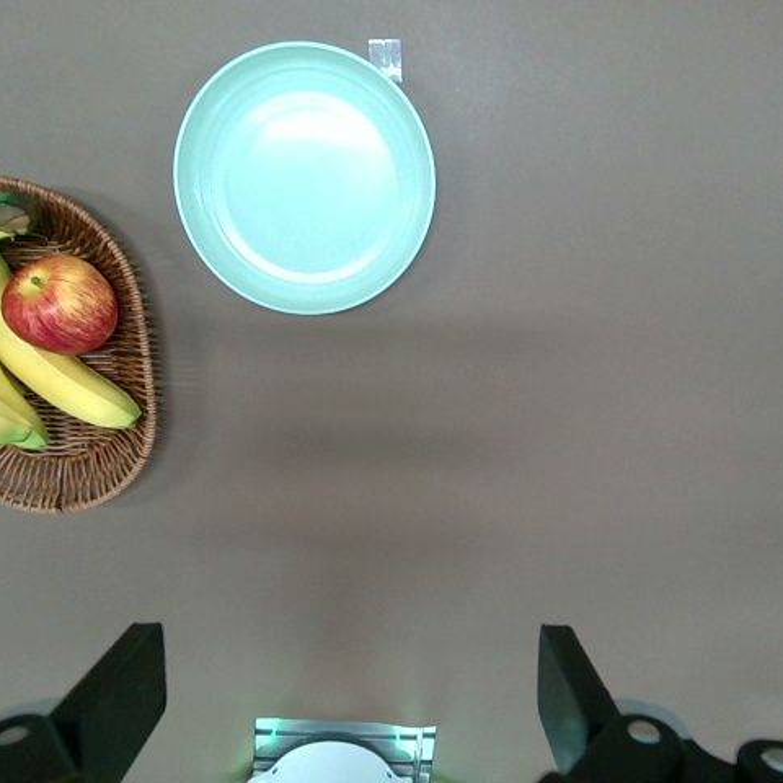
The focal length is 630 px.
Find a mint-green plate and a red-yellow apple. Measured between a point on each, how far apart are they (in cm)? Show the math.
Mint-green plate: pixel (307, 167), depth ≈ 49.3 cm
Red-yellow apple: pixel (56, 302), depth ≈ 45.2 cm
Offset in the image plane ≈ 20.8 cm
Depth offset = 49.3 − 45.2 = 4.1 cm
Distance = √(offset in the image plane² + depth offset²) = √(20.8² + 4.1²) = 21.2 cm
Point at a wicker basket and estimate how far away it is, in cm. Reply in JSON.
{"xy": [88, 464], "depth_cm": 56.1}
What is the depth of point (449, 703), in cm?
67.2
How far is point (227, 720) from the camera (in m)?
0.68
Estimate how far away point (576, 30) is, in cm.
46.8
